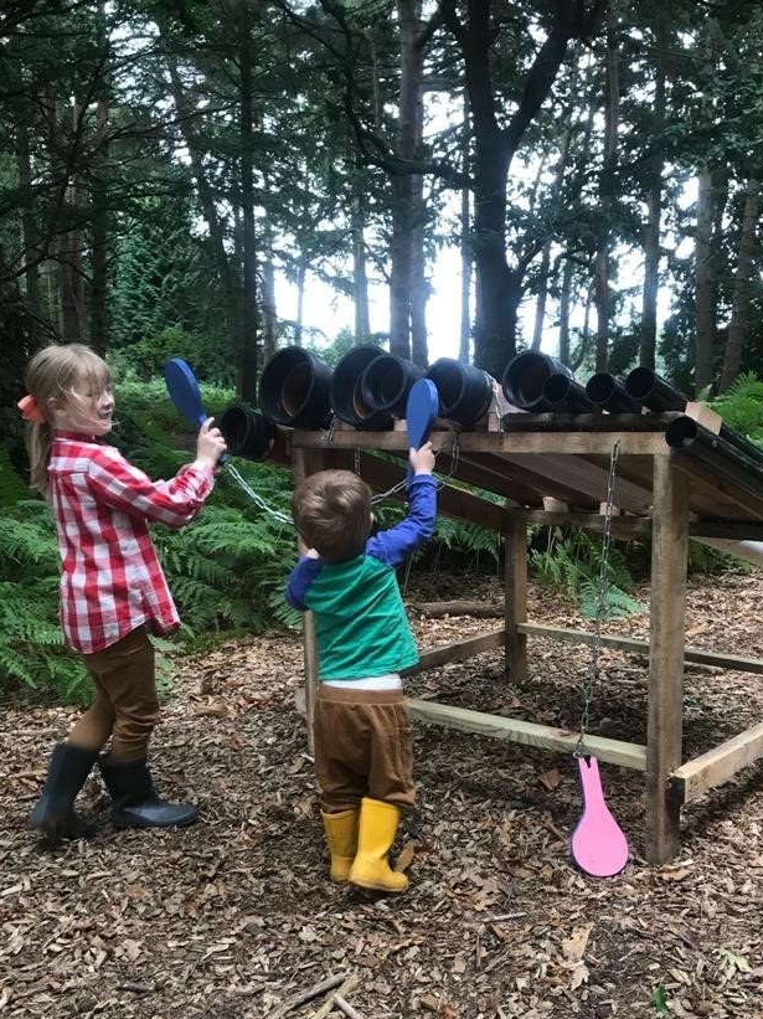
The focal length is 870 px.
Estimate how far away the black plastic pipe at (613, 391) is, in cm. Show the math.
Edge pixels: (596, 373), (629, 414)
Physical size ≈ 17.8 cm
Size in the image = sqrt((629 - 596)^2 + (414 - 373)^2) = 53 px
Distance = focal length * physical size / size in the image = 870 * 17.8 / 53 = 292.2 cm
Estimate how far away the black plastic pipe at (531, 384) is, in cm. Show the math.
Edge pixels: (548, 355), (514, 406)
Physical size ≈ 22.8 cm
Size in the image = sqrt((548 - 514)^2 + (406 - 355)^2) = 61 px
Distance = focal length * physical size / size in the image = 870 * 22.8 / 61 = 325.2 cm
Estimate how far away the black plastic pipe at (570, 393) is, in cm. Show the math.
Edge pixels: (545, 382), (596, 408)
Physical size ≈ 20.4 cm
Size in the image = sqrt((596 - 545)^2 + (408 - 382)^2) = 57 px
Distance = focal length * physical size / size in the image = 870 * 20.4 / 57 = 311.4 cm
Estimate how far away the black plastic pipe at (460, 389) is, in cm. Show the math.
Edge pixels: (460, 361), (460, 428)
Physical size ≈ 24.7 cm
Size in the image = 428 - 361 = 67 px
Distance = focal length * physical size / size in the image = 870 * 24.7 / 67 = 320.7 cm
